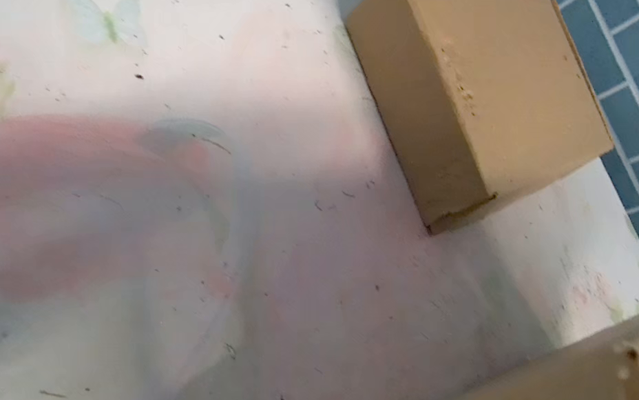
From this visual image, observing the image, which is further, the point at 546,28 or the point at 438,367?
the point at 546,28

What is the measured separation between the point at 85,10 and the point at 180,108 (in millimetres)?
65

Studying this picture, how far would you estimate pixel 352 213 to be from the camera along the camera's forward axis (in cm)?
31.7

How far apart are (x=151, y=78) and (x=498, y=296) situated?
0.312 m

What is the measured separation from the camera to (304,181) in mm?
297

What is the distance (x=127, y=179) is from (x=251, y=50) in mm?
129

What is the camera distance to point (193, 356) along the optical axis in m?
0.206

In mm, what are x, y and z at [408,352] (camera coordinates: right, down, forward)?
(56, 95, 305)

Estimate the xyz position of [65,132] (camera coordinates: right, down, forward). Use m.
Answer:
(-0.118, -0.029, 0.206)

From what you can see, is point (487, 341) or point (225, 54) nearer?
point (225, 54)

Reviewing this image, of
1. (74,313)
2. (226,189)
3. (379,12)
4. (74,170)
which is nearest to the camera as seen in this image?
(74,313)

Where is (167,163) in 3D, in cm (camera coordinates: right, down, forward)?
(-8.0, -1.7, 23.6)

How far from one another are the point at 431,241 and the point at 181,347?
0.722 feet

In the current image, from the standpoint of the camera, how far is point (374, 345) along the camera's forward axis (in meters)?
0.288

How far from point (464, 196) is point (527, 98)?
132mm

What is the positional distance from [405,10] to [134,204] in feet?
0.766

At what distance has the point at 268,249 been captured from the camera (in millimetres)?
259

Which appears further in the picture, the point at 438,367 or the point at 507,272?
the point at 507,272

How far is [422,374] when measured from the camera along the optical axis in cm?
30.7

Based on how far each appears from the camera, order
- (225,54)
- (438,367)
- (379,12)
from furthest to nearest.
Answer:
(379,12)
(438,367)
(225,54)

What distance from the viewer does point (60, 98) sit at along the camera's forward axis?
210mm

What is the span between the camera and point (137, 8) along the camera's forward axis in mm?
259

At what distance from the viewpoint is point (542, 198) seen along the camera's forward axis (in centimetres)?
51.4
